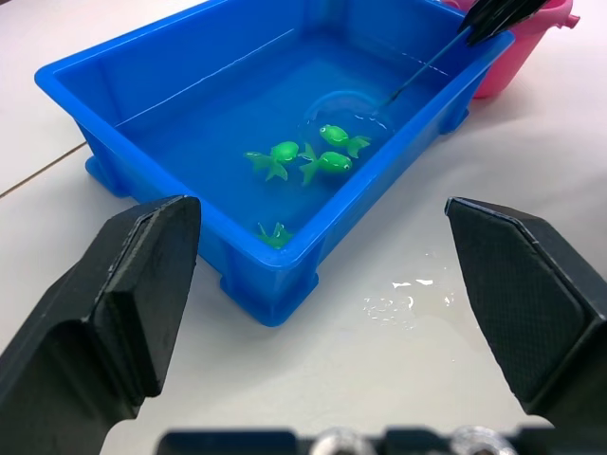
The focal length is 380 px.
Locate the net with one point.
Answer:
(343, 113)

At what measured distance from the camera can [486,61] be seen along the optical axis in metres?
0.251

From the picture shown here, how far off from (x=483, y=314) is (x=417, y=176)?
219 mm

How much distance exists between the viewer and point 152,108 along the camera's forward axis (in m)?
0.276

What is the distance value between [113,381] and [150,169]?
0.132m

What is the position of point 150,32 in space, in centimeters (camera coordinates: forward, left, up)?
(23.4, 9.7, 12.3)

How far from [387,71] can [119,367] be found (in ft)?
1.135

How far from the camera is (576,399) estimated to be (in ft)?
0.199

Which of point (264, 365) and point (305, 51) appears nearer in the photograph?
point (264, 365)

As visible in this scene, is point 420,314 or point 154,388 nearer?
point 154,388

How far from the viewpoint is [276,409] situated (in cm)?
18.9

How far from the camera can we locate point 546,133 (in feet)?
1.131

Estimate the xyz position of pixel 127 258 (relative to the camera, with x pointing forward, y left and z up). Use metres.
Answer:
(0.063, 0.030, -0.005)

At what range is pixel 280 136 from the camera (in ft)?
0.937

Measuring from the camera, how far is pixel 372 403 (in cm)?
19.5

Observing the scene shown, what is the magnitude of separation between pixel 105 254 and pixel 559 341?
78 mm

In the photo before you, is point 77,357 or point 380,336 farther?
point 380,336

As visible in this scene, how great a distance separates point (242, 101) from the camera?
0.305m
